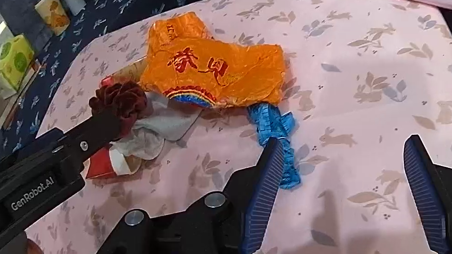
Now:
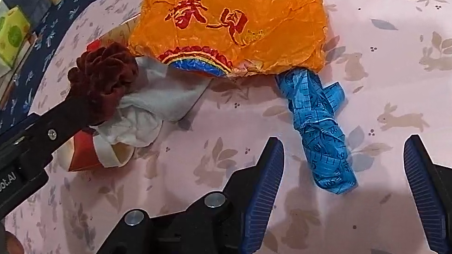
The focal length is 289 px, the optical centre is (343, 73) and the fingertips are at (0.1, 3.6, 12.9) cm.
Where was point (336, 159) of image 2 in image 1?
[286, 165]
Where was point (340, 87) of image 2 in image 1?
[292, 116]
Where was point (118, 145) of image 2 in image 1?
[130, 157]
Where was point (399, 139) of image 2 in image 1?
[334, 152]
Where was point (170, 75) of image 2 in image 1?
[171, 106]
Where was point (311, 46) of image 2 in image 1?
[271, 86]
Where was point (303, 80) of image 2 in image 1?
[265, 111]
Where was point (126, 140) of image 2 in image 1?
[137, 153]
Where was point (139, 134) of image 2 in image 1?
[147, 149]
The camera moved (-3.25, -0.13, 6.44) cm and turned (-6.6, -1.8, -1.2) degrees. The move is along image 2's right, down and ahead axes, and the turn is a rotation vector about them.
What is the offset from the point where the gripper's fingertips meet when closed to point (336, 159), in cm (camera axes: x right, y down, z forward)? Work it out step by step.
In image 1: (286, 165)
Lens distortion: too large to triangulate
Depth by eye ≈ 13.5 cm
Right of the camera = (x - centre x) * depth / focal length = (336 - 343) * 13.5 / 289 = -0.3 cm
Down from the camera = (y - centre y) * depth / focal length = (159 - 73) * 13.5 / 289 = 4.0 cm
Offset = (right, down, depth) - fingertips = (-0.3, 4.0, 13.5) - (0.1, 3.6, 12.9) = (-0.4, 0.4, 0.6) cm
If I closed now, would that point be between the fingertips? yes
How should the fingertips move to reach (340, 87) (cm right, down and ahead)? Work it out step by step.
In image 1: (292, 116)
Lens distortion: small
With the camera's turn undone = (292, 116) rotated by (6.6, 1.8, 1.2) degrees = (301, 81)
Disparity in x = 301 - 340 = -39 px
Pixels from centre = 301 - 343 = -42 px
Depth = (focal length * move right - pixels from centre * move ahead) / disparity = (289 * (-3.25) - (-42) * 6.44) / (-39) = (-939.25 - (-270.48)) / (-39) = -668.77 / (-39) = 17.1 cm
Right of the camera = (x - centre x) * depth / focal length = (340 - 343) * 17.1 / 289 = -0.2 cm
Down from the camera = (y - centre y) * depth / focal length = (87 - 73) * 17.1 / 289 = 0.8 cm
Offset = (right, down, depth) - fingertips = (-0.2, 0.8, 17.1) - (0.1, 3.6, 12.9) = (-0.3, -2.8, 4.2) cm
If I closed now, would that point be between the fingertips? no
